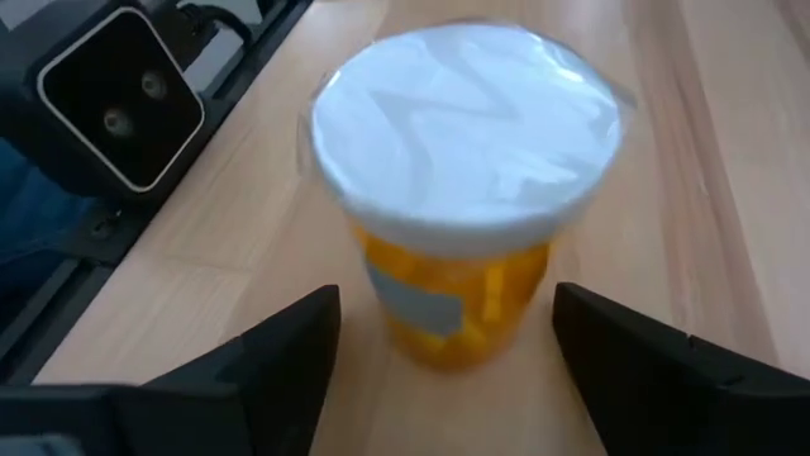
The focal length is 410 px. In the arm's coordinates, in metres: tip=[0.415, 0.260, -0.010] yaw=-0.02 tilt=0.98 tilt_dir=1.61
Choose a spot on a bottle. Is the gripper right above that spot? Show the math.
Bottle: at (462, 190)
Going straight down, the gripper lands at: (447, 299)
Offset right in the picture ≈ 0.002 m
Offset up in the picture ≈ -0.014 m (measured parallel to the ground, though from here the point appears above the landing spot)
Picture right, in the arm's axes = (cos(yaw), sin(yaw)) = (cos(-0.02), sin(-0.02)) = (1.000, -0.020)
Picture up, in the arm's axes = (-sin(yaw), cos(yaw)) = (0.020, 1.000)
Move = offset right × picture right + offset up × picture up = 0.002 × (1.000, -0.020) + (-0.014) × (0.020, 1.000) = (0.002, -0.014) m
New position = tip + move = (0.415, 0.260) + (0.002, -0.014) = (0.417, 0.246) m
Distance to move = √(0.002² + (-0.014)²) = 0.014 m
Lined up (within 0.02 m)? 0.014 < 0.02, so yes
